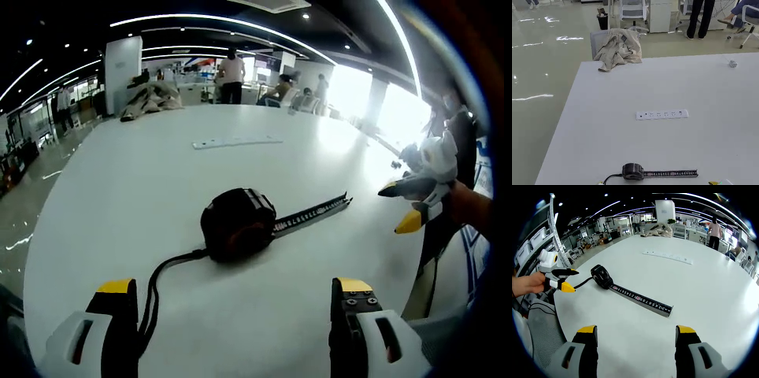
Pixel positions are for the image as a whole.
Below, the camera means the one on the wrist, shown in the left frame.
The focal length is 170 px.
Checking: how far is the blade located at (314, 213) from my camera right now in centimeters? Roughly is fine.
28

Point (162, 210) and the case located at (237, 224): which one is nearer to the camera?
case located at (237, 224)

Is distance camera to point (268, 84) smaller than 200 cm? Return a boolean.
false

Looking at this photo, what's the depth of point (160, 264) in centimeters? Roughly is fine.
19

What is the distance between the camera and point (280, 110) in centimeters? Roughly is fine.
106

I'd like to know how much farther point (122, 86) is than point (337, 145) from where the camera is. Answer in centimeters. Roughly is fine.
241

